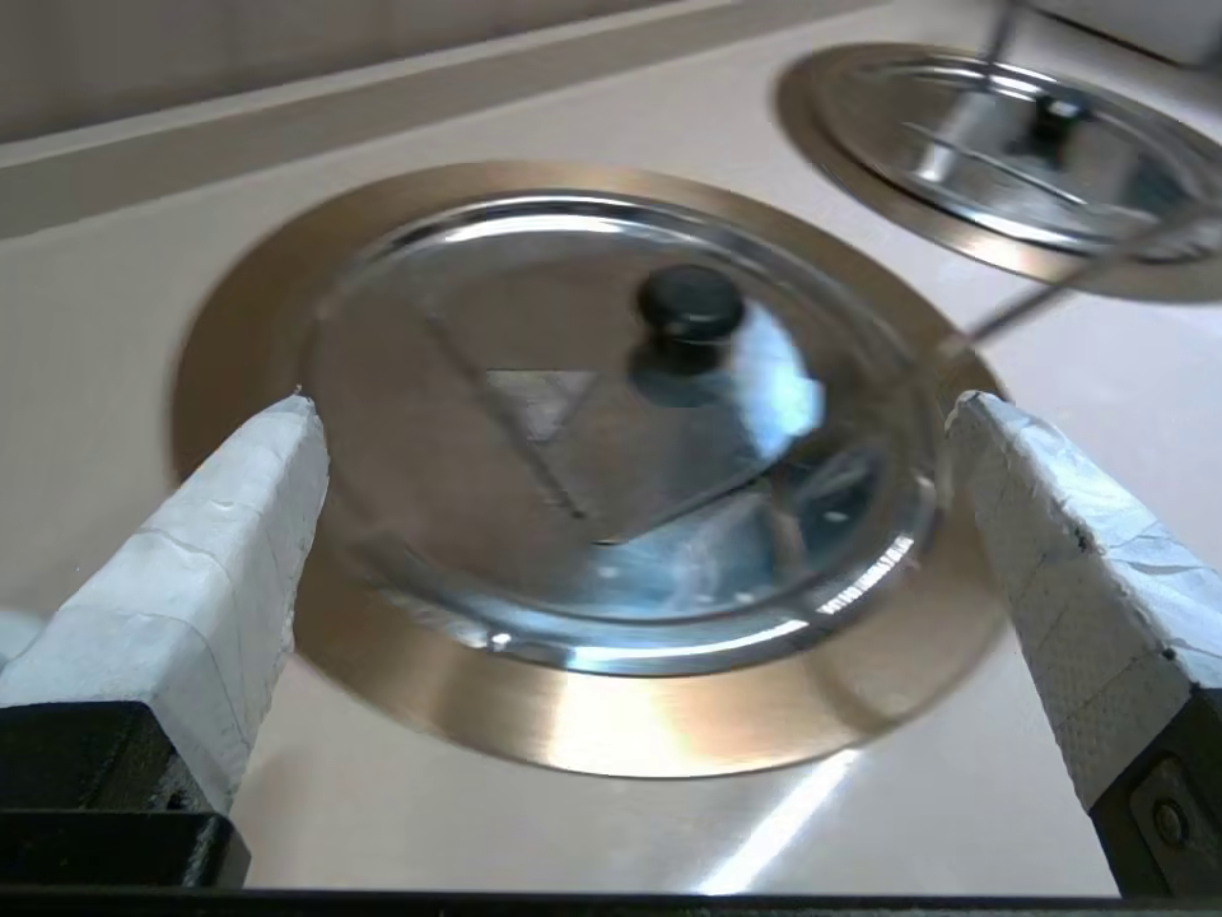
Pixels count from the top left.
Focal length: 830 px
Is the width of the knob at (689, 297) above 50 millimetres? No
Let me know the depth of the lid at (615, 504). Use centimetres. 26
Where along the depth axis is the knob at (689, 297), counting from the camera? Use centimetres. 30
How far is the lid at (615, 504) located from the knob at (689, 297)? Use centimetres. 9
